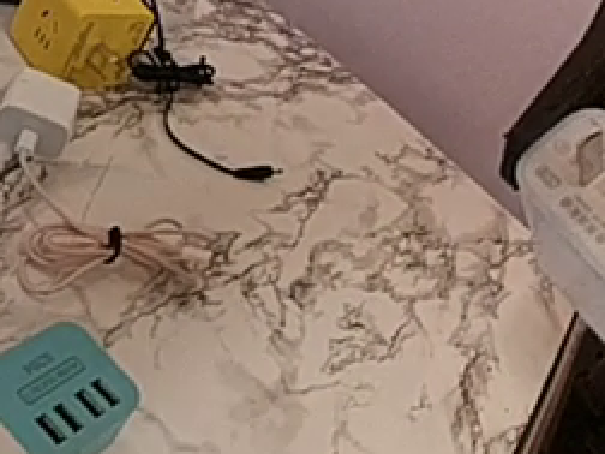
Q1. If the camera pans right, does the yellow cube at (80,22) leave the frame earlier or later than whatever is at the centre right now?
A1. Earlier.

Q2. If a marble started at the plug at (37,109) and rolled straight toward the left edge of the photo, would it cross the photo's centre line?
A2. No.

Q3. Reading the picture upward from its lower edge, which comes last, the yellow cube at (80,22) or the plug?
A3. The yellow cube.

